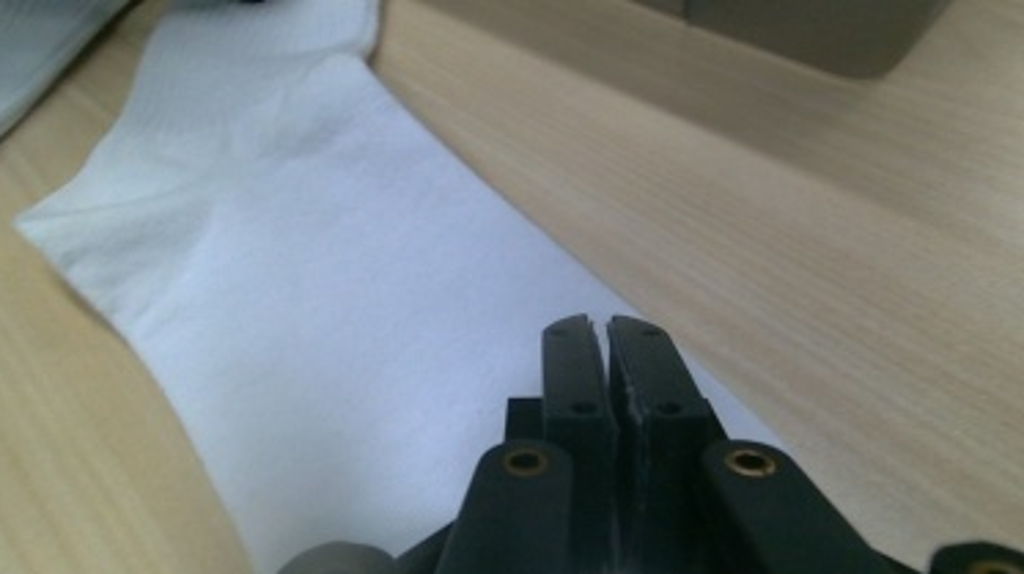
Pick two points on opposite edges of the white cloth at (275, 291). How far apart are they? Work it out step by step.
True size ≈ 8.5 cm
Edge pixels: (162, 388), (443, 150)
Apparent size = √((443 - 162)² + (388 - 150)²) = 368 px
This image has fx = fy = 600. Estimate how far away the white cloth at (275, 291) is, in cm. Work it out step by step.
Distance = focal length · true size / apparent size = 600 · 8.5 / 368 = 13.9 cm
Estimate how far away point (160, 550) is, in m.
0.111
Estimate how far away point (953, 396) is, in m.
0.111
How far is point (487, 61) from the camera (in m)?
0.170
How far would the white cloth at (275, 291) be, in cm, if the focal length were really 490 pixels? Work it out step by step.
Distance = focal length · true size / apparent size = 490 · 8.5 / 368 = 11.3 cm
